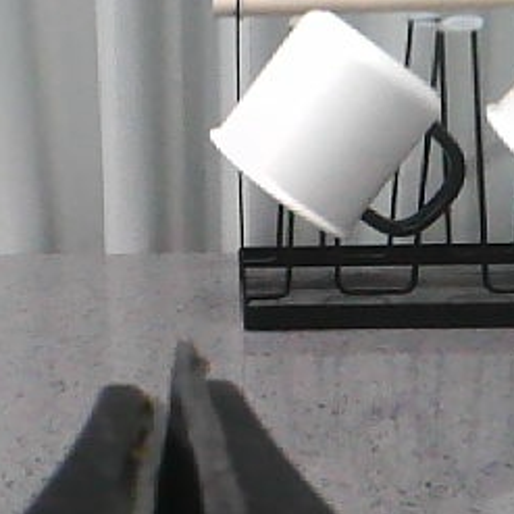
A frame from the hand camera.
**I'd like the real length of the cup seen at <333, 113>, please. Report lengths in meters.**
around 0.124 m

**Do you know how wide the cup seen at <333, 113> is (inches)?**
around 3.5 in

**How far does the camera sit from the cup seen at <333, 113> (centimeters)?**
around 50.9 cm

